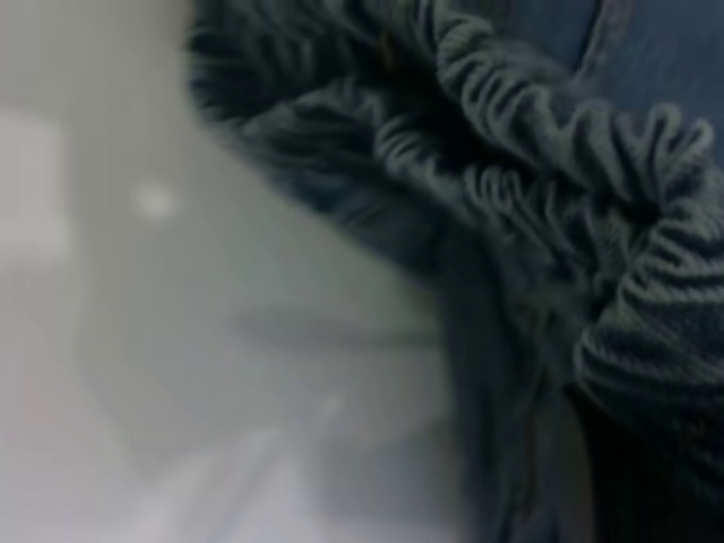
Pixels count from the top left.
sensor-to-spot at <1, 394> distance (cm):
17
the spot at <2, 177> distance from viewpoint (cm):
16
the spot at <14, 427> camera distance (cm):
17
